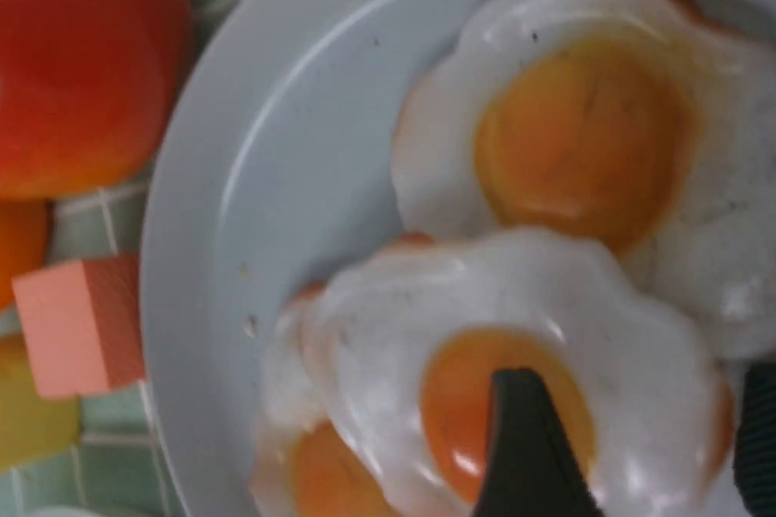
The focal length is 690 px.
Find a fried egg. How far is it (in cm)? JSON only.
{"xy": [519, 299], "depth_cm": 13.1}
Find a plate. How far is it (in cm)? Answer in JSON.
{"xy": [270, 207], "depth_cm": 18.1}
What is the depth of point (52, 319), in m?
0.198
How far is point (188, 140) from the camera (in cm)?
18.0
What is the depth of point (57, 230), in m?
0.245
